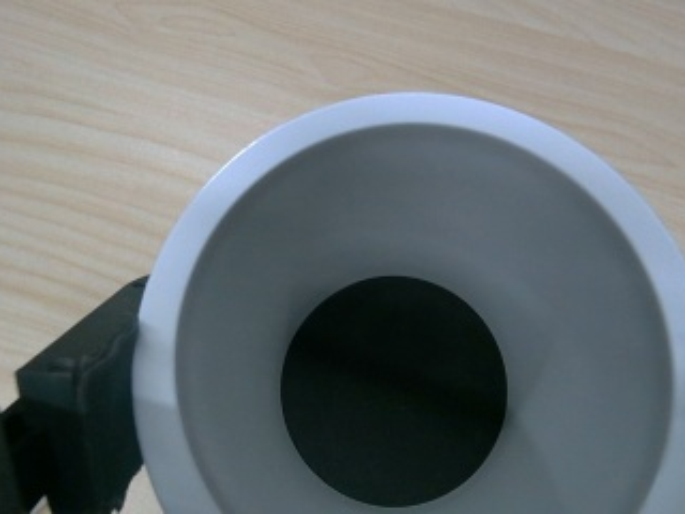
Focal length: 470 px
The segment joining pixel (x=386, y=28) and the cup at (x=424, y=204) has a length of 150 mm.
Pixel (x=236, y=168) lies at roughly 78 mm from the camera.
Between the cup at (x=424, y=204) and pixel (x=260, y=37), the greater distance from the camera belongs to pixel (x=260, y=37).
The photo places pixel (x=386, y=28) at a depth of 213 mm.
